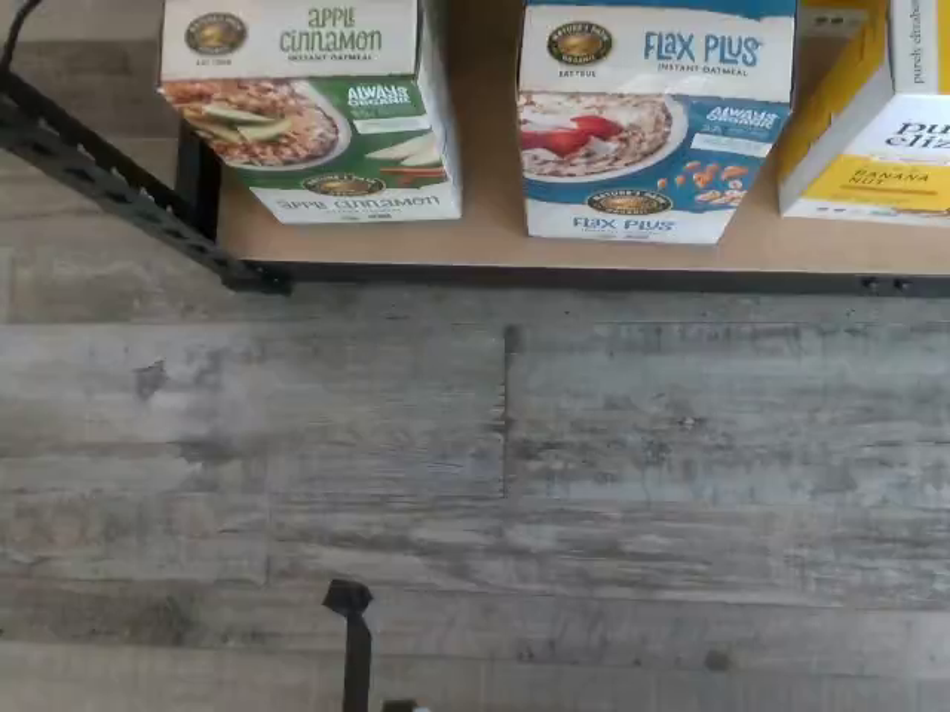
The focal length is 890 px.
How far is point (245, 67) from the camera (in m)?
0.42
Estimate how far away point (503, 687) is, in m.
0.65
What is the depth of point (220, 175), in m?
0.63
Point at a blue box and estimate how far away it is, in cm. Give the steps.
Pixel: (653, 120)
Opposite edges: (517, 122), (785, 122)
Apparent size = 785 - 517 = 268 px
True size: about 12.4 cm
Distance = focal length * true size / apparent size = 890 * 12.4 / 268 = 41.2 cm
